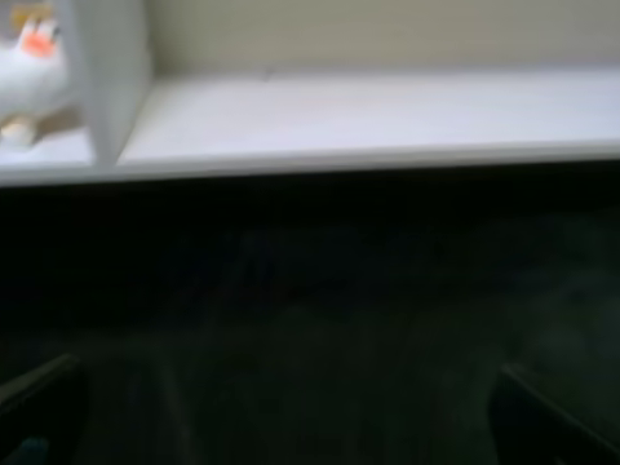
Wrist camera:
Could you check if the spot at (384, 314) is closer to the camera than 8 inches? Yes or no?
No
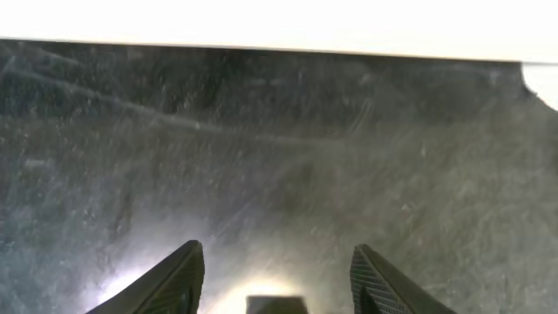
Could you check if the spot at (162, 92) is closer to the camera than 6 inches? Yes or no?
No
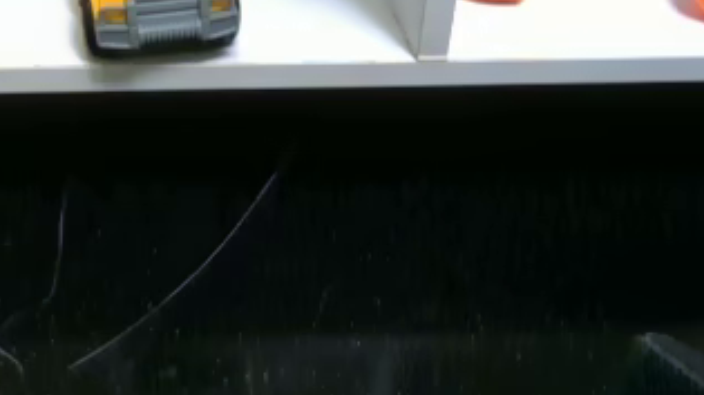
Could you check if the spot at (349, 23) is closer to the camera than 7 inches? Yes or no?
No
